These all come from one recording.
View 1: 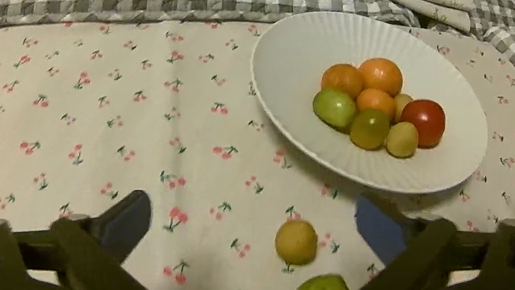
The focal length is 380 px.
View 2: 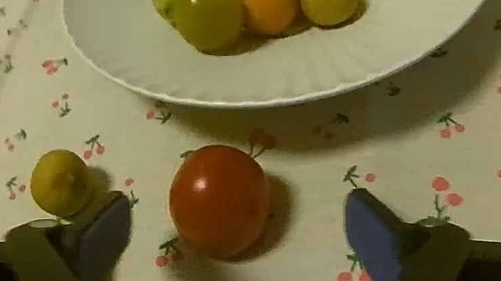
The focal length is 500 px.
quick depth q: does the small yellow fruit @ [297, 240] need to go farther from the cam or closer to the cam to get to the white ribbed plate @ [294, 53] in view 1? farther
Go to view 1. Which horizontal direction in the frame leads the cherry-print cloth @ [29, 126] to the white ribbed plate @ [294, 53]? right
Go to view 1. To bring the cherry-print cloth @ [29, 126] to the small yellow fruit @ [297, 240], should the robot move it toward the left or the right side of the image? right
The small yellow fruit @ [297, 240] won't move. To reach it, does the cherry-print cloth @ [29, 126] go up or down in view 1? down
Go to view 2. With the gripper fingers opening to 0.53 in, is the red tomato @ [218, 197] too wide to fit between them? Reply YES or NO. YES
